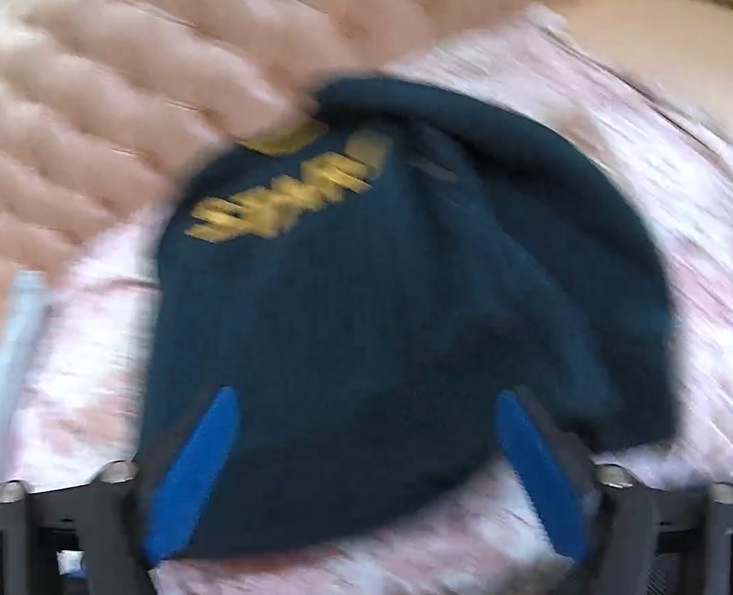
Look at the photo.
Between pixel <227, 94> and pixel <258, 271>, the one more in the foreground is pixel <258, 271>.
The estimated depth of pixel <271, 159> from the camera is 41.3 cm.
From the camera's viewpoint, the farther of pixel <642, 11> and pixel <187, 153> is pixel <187, 153>.
